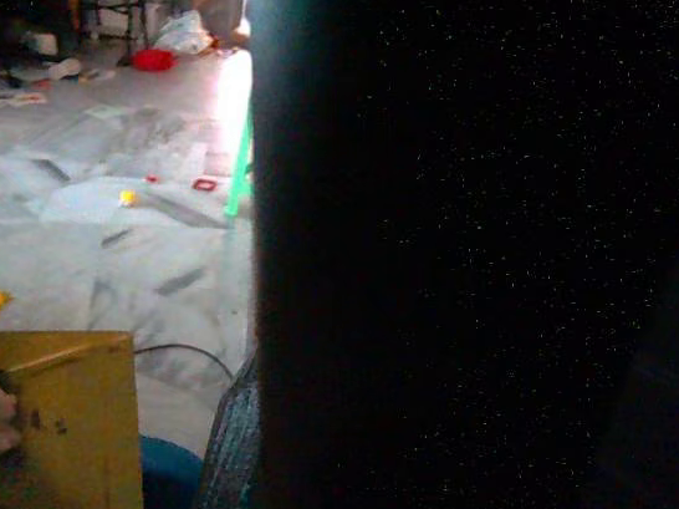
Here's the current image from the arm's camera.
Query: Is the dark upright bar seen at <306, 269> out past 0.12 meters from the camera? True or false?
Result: False.
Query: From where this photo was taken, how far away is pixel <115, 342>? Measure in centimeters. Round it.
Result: 56
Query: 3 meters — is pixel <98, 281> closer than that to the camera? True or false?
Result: True.
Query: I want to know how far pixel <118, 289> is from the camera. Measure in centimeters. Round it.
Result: 123
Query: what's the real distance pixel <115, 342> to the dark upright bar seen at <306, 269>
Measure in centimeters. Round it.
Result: 58
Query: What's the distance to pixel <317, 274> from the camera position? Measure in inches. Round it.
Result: 2
